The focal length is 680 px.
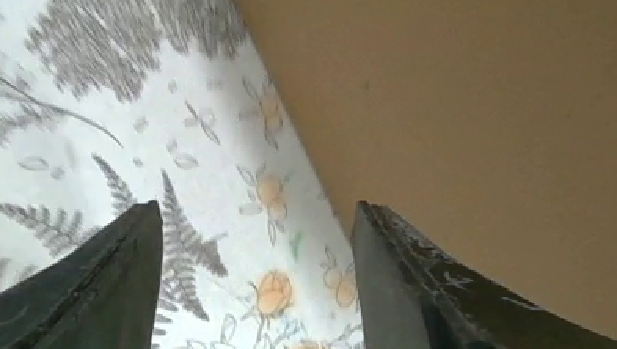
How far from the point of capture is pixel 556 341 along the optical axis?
0.07m

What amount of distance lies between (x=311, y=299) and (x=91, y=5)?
15.4cm

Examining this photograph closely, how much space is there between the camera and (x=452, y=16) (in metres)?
0.20

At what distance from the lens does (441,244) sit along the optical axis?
0.26 m

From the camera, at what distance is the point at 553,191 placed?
0.673 feet

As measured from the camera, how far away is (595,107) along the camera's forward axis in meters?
0.18

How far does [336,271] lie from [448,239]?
0.223 feet

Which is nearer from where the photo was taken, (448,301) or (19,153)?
(448,301)

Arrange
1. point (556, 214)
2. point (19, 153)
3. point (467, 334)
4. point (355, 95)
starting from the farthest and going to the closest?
point (355, 95) → point (19, 153) → point (556, 214) → point (467, 334)

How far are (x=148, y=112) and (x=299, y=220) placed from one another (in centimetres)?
8.3

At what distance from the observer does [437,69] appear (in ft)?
0.71

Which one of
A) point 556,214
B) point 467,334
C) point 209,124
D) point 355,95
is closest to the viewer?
point 467,334

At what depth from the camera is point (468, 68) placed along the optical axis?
0.21 metres

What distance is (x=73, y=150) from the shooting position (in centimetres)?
24.3

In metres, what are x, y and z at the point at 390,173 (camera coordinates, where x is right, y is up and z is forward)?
(0.031, 0.001, 0.266)

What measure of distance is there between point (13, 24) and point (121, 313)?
16.9 cm

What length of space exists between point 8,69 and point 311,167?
0.442 ft

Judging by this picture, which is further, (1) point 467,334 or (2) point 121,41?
(2) point 121,41

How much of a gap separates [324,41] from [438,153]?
0.06 metres

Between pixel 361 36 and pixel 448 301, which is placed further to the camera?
pixel 361 36

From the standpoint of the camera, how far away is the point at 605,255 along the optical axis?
0.20m

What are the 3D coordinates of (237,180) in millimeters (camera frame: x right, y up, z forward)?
(-30, -2, 283)

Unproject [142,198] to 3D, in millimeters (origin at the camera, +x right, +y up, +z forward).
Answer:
(-64, -9, 258)
